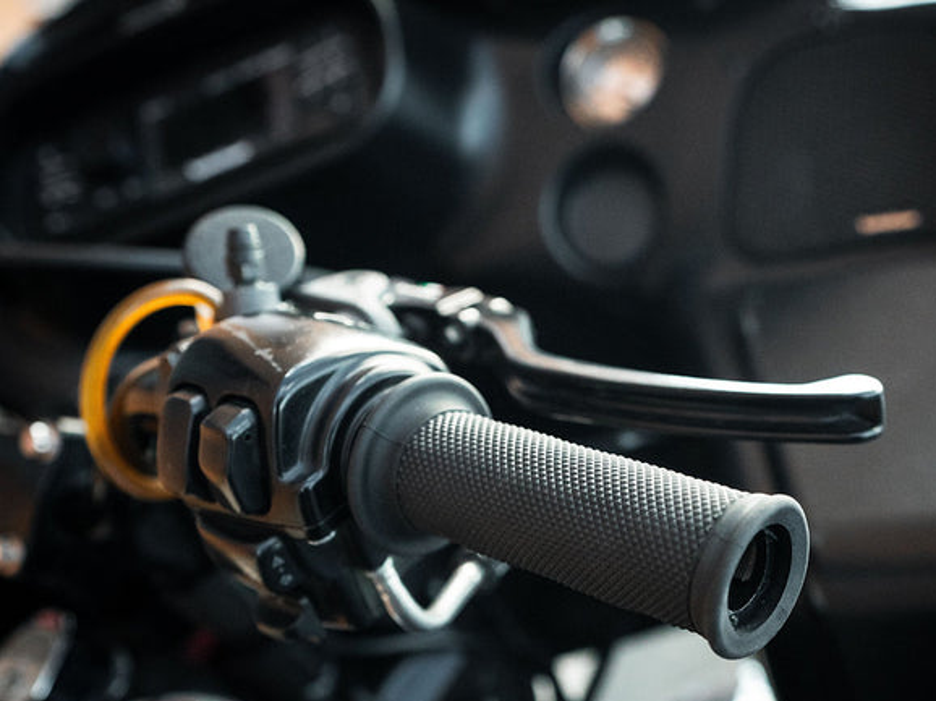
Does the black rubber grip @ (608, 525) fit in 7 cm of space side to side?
yes
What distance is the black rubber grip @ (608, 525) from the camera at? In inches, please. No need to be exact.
approx. 15 in
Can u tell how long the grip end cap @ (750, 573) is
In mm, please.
approx. 41 mm
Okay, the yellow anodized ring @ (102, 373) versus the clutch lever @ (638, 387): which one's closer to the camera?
the clutch lever
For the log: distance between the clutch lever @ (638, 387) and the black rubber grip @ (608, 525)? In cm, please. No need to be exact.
approx. 6 cm
